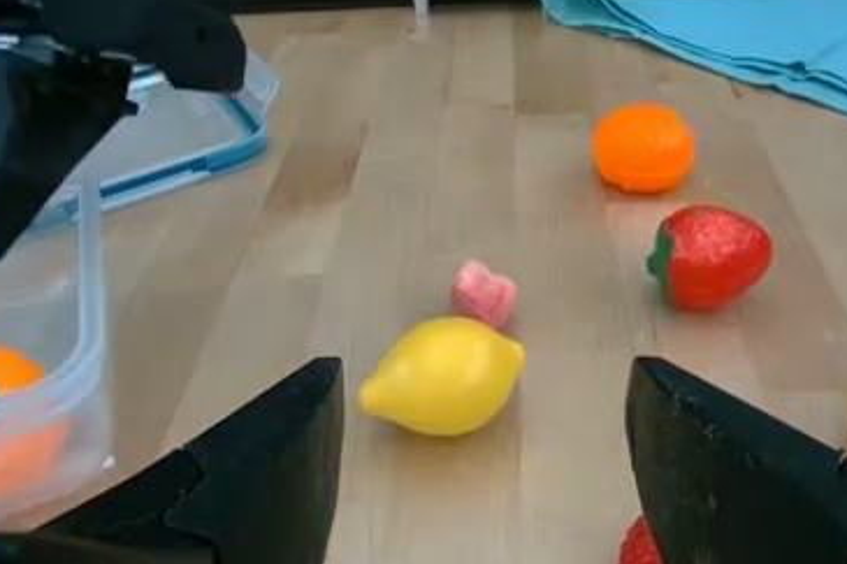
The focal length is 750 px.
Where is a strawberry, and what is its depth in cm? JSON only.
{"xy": [711, 256], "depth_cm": 30.5}
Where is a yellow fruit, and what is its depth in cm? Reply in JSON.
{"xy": [439, 388], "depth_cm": 26.5}
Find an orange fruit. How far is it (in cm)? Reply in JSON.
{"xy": [639, 138], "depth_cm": 39.0}
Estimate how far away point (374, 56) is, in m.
0.571
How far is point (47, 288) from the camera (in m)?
0.377
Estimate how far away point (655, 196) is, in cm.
40.0
